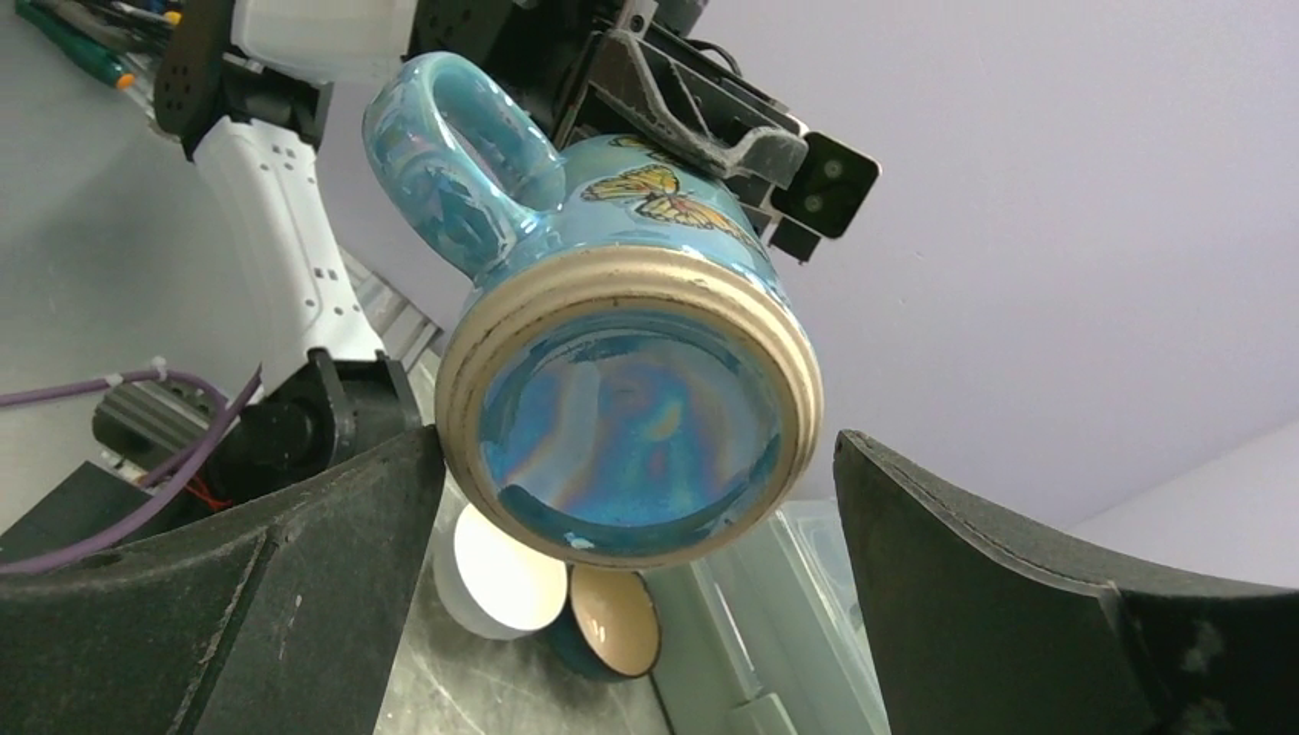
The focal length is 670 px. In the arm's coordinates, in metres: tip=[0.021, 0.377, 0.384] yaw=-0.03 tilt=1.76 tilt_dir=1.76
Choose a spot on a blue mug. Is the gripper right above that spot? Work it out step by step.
Blue mug: pixel (628, 405)
Spot straight below the gripper: (635, 447)
Gap right in the image ~ -0.009 m
Gap up in the image ~ 0.001 m
Image right, in the arm's axes = (cos(yaw), sin(yaw)) = (cos(-0.03), sin(-0.03)) = (1.000, -0.030)
Image up, in the arm's axes = (-sin(yaw), cos(yaw)) = (0.030, 1.000)
Move = gap right * image right + gap up * image up = -0.009 * (1.000, -0.030) + 0.001 * (0.030, 1.000) = (-0.009, 0.001) m
New position = tip + move = (0.021, 0.377) + (-0.009, 0.001) = (0.012, 0.378) m
Length of the move = sqrt((-0.009)**2 + 0.001**2) = 0.009 m
Lined up (within 0.02 m)? 0.009 < 0.02, so yes
